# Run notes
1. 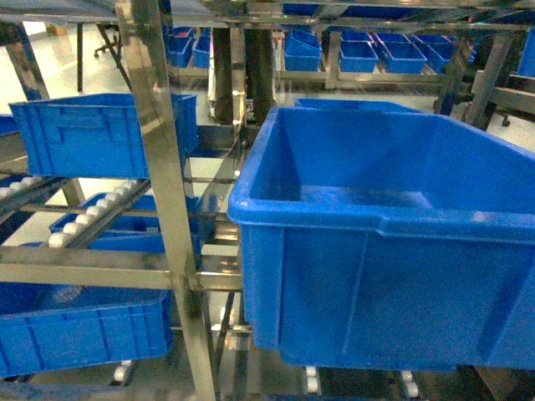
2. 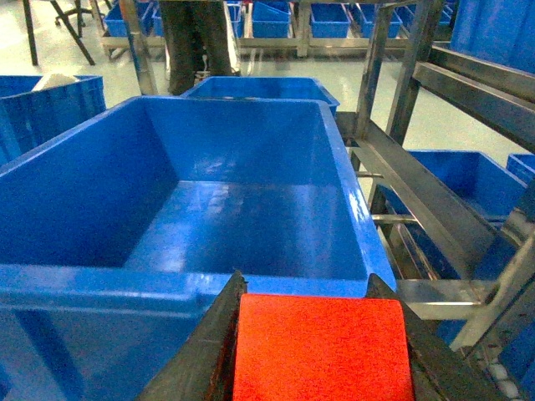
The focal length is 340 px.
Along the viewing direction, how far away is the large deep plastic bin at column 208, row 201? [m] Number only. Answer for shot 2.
0.628
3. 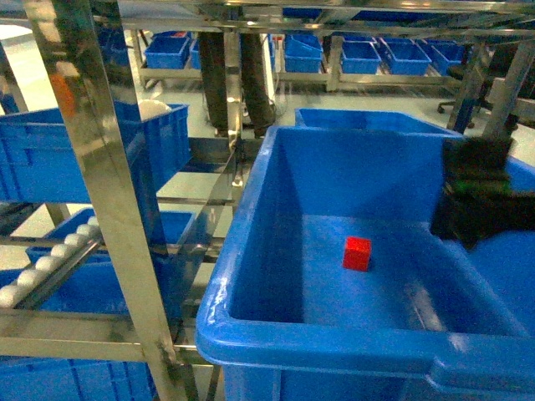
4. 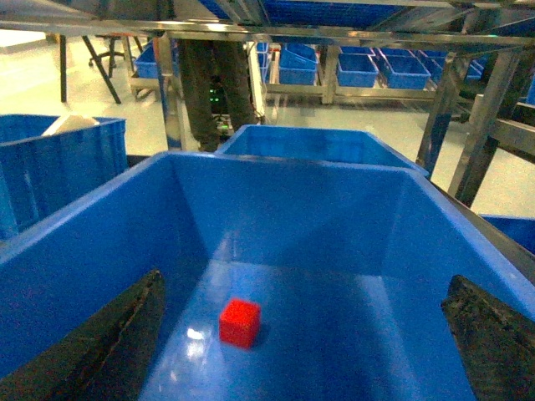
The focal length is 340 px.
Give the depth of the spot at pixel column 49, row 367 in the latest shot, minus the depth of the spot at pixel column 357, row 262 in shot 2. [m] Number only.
-0.169
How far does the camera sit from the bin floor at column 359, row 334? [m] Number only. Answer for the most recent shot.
0.404
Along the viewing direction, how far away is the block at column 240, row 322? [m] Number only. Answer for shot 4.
0.366
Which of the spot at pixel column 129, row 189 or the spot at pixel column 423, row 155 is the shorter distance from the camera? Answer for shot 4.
spot at pixel column 129, row 189
